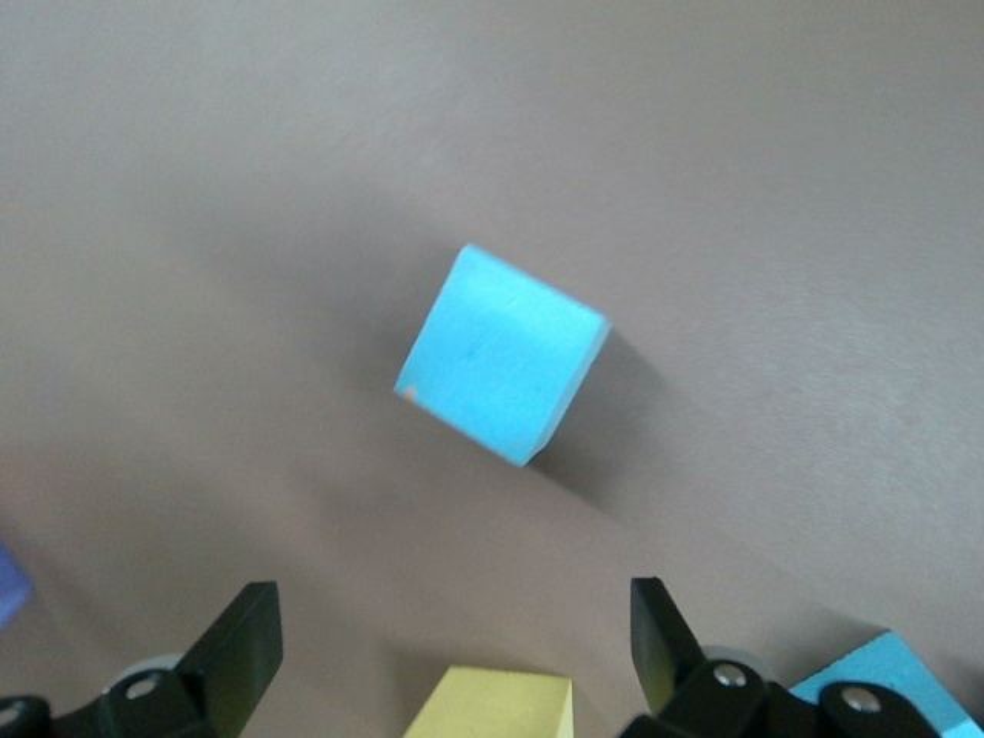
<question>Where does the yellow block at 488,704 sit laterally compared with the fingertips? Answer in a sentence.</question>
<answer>The left/right gap between the gripper fingers and the yellow block at 488,704 measures 0.8 cm right.</answer>
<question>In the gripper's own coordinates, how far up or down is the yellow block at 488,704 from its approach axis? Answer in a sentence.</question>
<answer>In the tool frame, the up-or-down offset from the tool line to the yellow block at 488,704 is 9.0 cm down.</answer>
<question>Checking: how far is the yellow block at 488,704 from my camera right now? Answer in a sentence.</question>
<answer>The yellow block at 488,704 is at a depth of 25.0 cm.</answer>
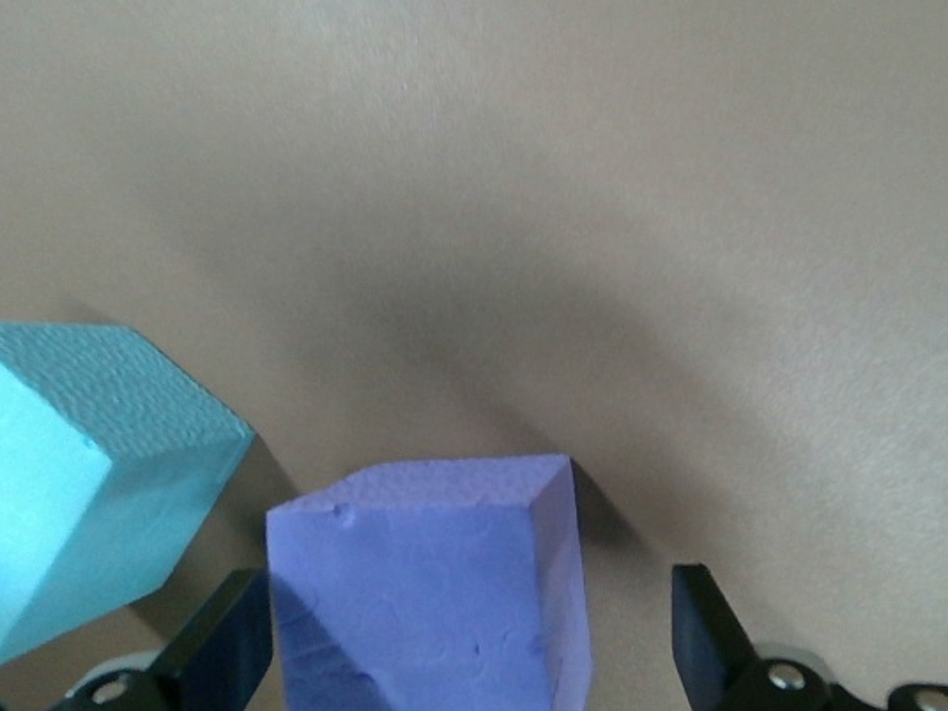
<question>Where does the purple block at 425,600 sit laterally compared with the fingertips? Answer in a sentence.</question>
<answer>The left/right gap between the gripper fingers and the purple block at 425,600 measures 0.7 cm left.</answer>
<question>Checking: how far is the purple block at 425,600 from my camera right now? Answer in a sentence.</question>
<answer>The purple block at 425,600 is at a depth of 13.2 cm.</answer>
